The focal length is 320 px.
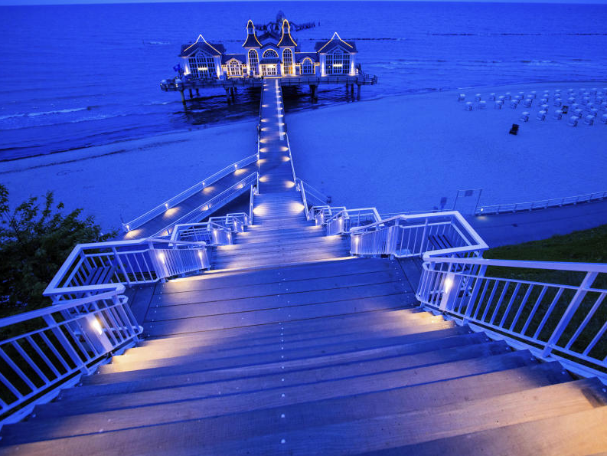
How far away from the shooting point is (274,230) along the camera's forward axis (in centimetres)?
1120

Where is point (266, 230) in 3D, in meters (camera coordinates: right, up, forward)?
(-1.26, -0.09, 11.43)

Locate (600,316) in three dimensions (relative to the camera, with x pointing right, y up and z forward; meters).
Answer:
(6.13, -1.83, 6.14)

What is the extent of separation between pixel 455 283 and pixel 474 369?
1.59m

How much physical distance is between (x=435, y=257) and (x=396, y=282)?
69.5 inches

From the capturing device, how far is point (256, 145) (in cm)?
2842

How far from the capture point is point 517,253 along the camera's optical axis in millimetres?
10894

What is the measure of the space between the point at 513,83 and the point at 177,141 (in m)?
47.4

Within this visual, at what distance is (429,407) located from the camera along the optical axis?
8.06 feet

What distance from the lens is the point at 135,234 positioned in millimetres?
15683

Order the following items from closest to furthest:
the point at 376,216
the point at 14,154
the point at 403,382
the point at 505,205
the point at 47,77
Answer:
the point at 403,382, the point at 376,216, the point at 505,205, the point at 14,154, the point at 47,77

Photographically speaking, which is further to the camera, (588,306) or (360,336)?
(588,306)

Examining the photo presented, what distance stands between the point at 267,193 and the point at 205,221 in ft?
13.0

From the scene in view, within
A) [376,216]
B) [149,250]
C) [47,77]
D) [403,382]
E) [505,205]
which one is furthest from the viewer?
[47,77]

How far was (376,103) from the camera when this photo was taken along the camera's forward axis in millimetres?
39402

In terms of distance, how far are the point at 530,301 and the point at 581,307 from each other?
3.20ft

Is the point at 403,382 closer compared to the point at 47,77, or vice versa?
the point at 403,382

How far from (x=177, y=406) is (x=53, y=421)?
3.29ft

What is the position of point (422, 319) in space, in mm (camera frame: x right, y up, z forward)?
(1885, -1433, 4891)

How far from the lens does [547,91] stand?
37659mm

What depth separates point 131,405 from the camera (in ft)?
10.3

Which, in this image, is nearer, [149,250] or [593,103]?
[149,250]

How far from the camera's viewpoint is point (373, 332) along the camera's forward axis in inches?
183
